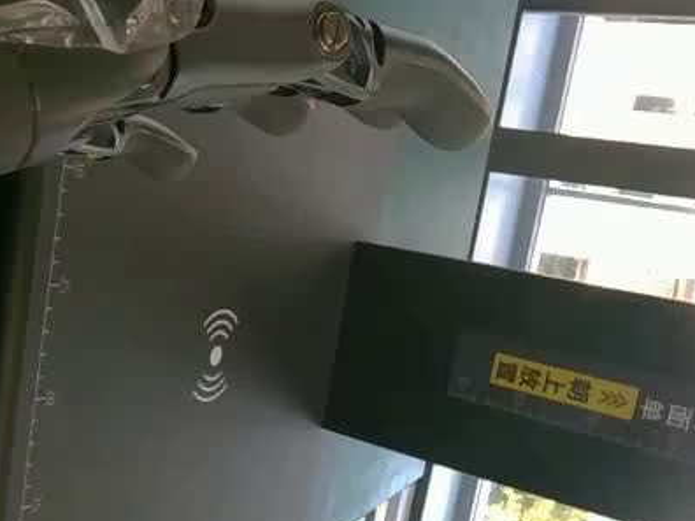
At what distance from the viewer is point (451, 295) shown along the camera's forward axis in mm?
543

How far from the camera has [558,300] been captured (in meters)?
0.514

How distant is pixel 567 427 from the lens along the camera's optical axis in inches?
19.79

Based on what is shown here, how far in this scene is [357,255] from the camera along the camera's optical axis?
0.579 m

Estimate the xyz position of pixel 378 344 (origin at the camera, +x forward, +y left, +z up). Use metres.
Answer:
(0.563, -0.021, -0.063)

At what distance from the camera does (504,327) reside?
20.72 inches

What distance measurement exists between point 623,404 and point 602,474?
0.155 feet

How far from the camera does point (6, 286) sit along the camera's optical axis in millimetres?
283

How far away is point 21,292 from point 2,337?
0.064 ft

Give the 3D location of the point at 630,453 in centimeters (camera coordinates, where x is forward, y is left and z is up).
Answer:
(48.6, -17.8, -12.3)

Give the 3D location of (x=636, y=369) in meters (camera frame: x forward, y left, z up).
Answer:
(0.490, -0.181, -0.070)

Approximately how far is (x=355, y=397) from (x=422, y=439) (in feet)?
0.196

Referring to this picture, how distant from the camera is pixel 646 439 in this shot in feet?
1.587

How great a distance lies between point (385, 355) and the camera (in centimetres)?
56.0

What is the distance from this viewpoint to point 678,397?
0.479 metres
